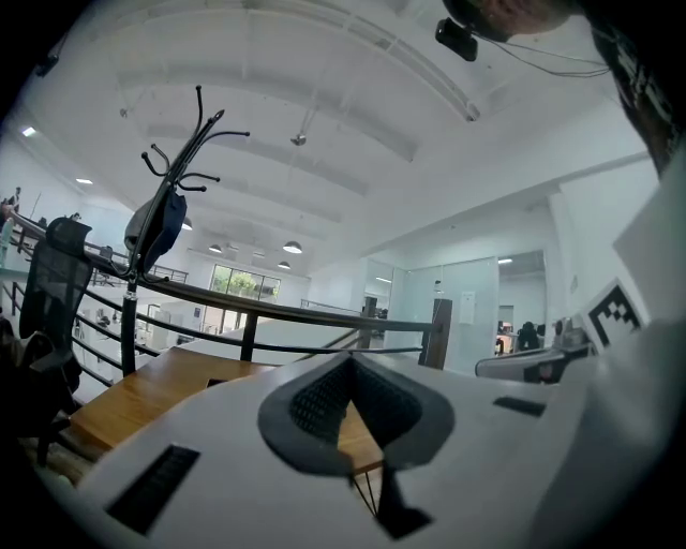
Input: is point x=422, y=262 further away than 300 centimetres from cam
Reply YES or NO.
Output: YES
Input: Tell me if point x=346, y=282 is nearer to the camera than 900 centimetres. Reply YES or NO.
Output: YES
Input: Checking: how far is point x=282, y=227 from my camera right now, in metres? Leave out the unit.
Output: 4.986
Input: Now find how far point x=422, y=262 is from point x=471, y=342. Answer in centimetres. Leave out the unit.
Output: 219.5
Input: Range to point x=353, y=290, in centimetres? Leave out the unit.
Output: 367.7
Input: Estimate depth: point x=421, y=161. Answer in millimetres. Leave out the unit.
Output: 2113
